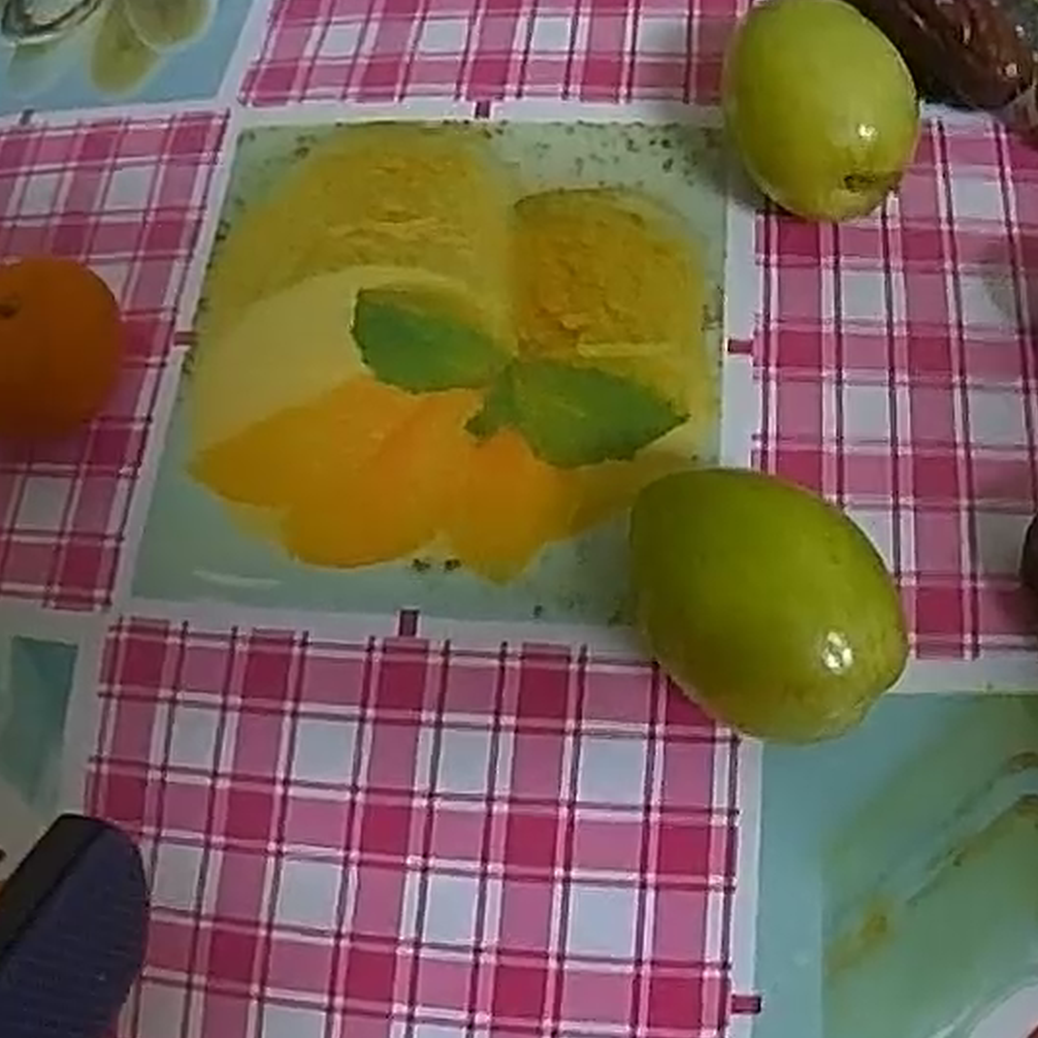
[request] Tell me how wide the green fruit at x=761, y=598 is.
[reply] around 5.0 cm
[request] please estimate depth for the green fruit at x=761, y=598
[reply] around 17.9 cm
